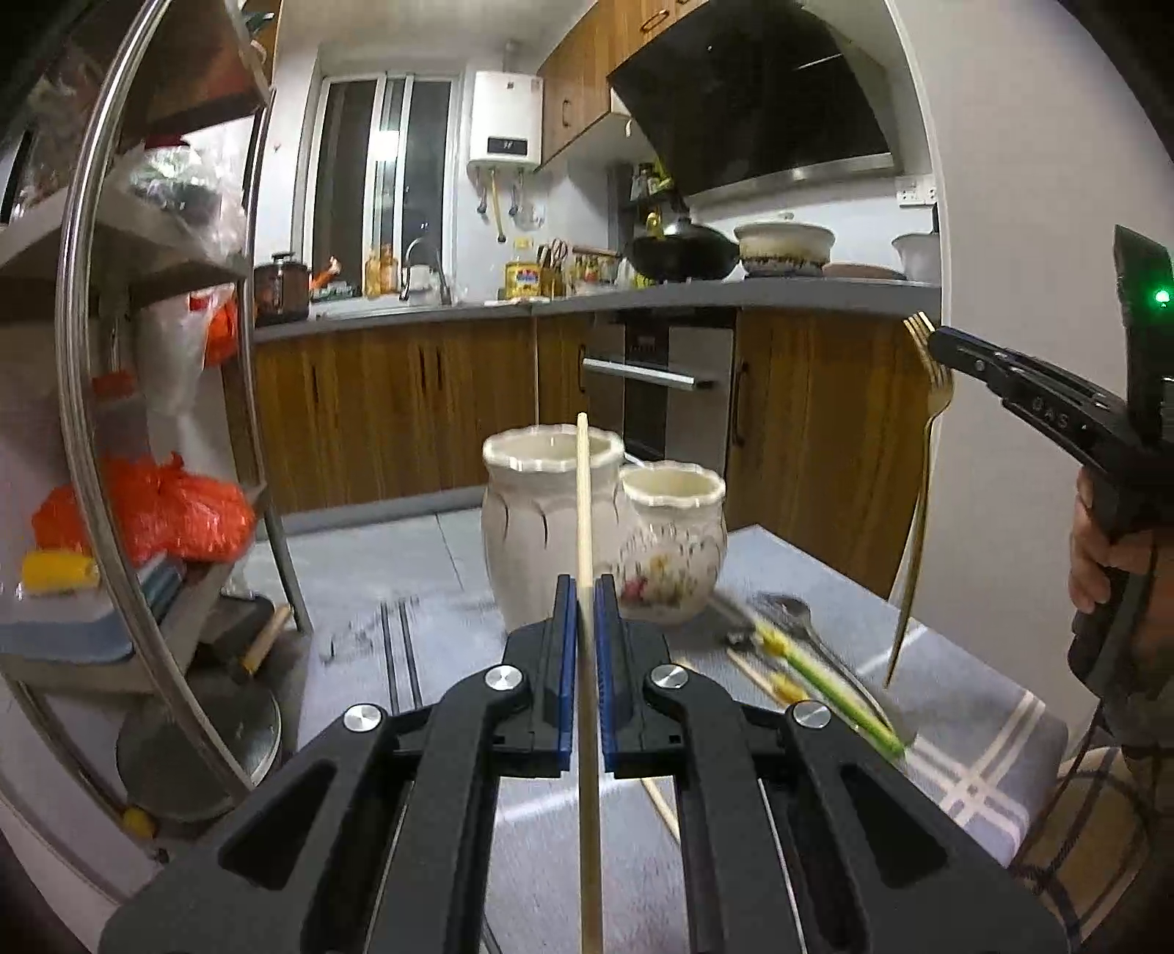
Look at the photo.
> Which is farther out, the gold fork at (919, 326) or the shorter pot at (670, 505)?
shorter pot
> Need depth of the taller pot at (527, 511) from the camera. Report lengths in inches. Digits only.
9.6
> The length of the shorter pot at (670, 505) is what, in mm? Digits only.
122
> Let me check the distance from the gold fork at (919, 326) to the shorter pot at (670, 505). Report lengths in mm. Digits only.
191
